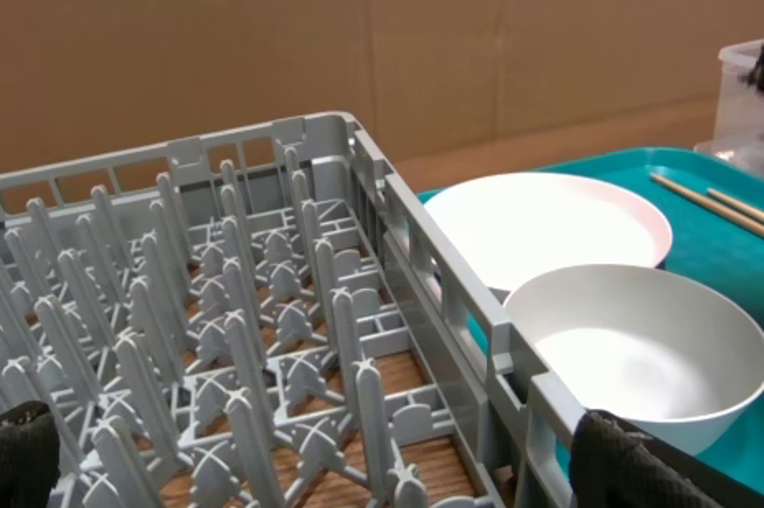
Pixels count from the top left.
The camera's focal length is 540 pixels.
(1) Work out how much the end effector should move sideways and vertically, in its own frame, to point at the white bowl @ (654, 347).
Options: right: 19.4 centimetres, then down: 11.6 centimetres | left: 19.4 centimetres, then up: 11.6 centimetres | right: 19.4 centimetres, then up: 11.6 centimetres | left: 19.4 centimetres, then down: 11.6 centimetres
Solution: right: 19.4 centimetres, then down: 11.6 centimetres
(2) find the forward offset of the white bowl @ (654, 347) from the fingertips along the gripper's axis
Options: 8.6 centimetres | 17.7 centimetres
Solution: 17.7 centimetres
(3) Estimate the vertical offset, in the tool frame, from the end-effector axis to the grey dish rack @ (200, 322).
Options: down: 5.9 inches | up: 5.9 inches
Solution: down: 5.9 inches
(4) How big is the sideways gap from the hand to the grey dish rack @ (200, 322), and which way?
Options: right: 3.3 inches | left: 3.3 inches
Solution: left: 3.3 inches
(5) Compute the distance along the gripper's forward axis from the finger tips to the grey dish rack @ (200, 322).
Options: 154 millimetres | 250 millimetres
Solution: 250 millimetres
